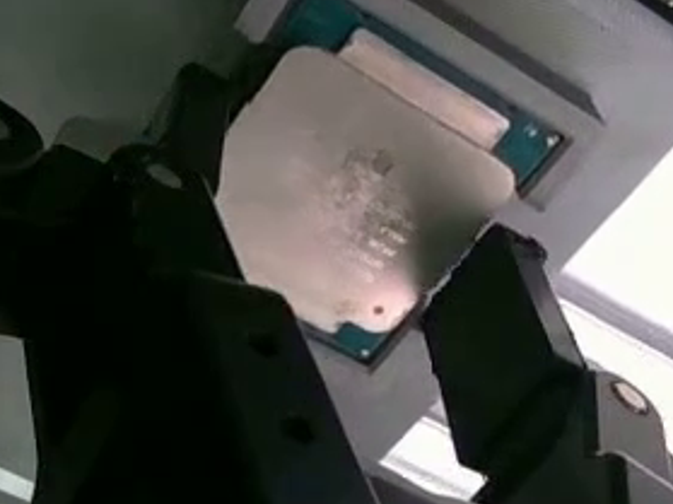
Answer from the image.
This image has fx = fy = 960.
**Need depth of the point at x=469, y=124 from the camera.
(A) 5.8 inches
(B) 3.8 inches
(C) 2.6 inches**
A

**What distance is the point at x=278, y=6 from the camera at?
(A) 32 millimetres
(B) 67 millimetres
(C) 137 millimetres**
C

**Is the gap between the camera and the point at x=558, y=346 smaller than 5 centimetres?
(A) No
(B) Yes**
A

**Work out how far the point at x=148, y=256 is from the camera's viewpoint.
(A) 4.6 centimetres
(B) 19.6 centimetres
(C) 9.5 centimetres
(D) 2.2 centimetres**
C

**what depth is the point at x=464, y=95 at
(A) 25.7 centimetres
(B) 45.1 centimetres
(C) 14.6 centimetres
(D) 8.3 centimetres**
C

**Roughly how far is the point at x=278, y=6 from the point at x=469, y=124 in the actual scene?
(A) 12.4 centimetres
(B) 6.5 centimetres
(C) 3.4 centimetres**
C

